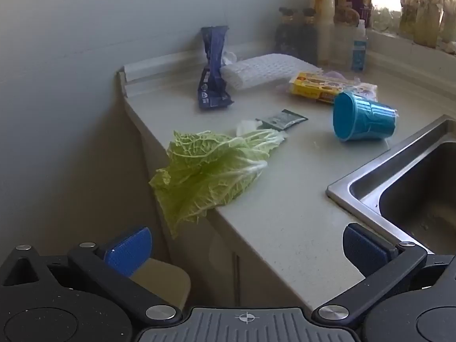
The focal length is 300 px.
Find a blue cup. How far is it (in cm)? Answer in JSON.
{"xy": [357, 117], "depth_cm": 37.7}
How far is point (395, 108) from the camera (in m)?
0.510
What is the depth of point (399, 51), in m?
0.618
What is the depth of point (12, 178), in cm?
46.8
